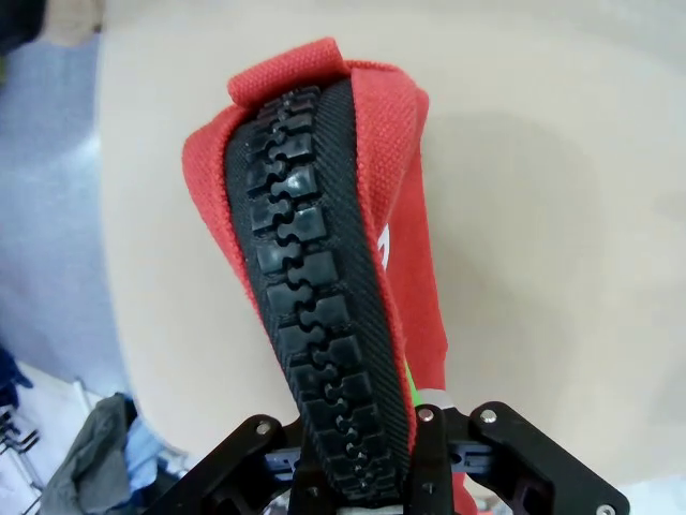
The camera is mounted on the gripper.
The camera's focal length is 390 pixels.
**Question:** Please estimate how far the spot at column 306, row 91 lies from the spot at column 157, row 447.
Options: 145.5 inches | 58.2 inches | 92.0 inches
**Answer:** 58.2 inches

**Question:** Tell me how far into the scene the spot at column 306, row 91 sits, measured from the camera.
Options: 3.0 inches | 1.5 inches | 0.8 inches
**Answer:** 3.0 inches

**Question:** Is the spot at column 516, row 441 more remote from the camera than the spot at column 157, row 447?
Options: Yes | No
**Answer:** No

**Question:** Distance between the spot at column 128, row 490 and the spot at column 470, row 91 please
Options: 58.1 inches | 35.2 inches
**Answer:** 58.1 inches

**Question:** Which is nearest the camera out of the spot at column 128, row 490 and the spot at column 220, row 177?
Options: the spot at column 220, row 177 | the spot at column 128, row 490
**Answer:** the spot at column 220, row 177

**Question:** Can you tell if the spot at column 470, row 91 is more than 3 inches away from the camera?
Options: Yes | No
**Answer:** Yes

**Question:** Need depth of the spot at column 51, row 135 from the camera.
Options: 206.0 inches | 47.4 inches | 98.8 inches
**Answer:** 47.4 inches

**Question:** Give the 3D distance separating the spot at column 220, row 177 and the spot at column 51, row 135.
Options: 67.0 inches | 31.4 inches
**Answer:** 67.0 inches

